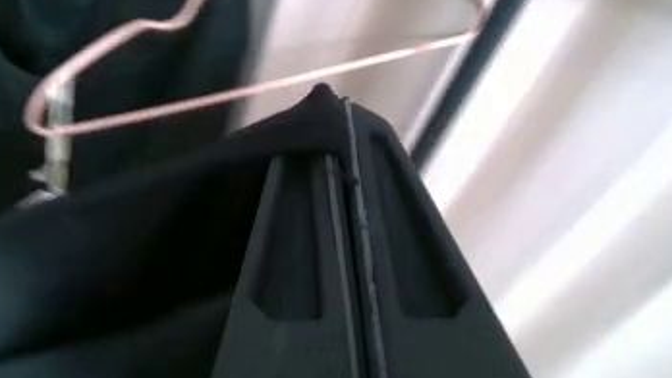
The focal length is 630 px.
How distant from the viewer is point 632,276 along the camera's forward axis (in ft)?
2.828

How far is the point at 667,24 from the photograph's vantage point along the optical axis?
2.126 ft

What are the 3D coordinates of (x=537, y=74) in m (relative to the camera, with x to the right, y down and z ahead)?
(0.242, -0.138, 0.761)

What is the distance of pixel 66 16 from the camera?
0.542m

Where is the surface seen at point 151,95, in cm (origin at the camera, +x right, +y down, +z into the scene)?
(-20.3, -10.3, 67.5)

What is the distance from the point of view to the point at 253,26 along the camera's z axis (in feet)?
2.309

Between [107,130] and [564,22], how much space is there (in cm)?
51.9

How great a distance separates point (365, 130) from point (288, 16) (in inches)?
23.37

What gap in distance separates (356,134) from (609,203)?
73.7cm

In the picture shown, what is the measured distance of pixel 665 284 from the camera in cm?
84.3

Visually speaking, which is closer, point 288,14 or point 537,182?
point 288,14

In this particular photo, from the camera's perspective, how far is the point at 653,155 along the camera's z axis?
715 millimetres

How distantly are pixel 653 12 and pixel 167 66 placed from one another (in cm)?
51.1

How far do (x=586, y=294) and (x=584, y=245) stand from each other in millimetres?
112

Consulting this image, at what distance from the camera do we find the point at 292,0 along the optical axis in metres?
0.664

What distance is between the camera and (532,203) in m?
0.824

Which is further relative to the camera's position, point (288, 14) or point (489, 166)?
point (489, 166)

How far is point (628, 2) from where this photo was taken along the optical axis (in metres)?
0.666

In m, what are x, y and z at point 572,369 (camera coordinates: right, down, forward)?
(0.361, 0.276, 1.000)
